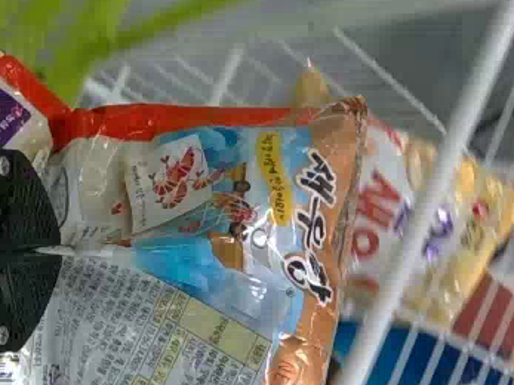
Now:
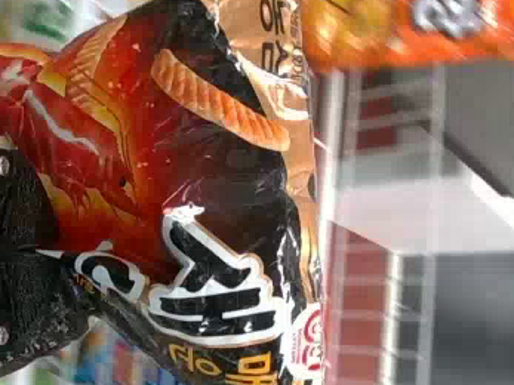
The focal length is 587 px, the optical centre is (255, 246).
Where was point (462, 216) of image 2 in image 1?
out of view
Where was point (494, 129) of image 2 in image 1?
out of view
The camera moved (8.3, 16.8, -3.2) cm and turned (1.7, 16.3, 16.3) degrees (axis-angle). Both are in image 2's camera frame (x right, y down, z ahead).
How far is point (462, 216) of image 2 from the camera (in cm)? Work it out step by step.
Match in image 1: out of view, so can't triangulate
Depth ≈ 193.1 cm
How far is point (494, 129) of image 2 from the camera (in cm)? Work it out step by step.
Match in image 1: out of view, so can't triangulate
Depth ≈ 142.4 cm
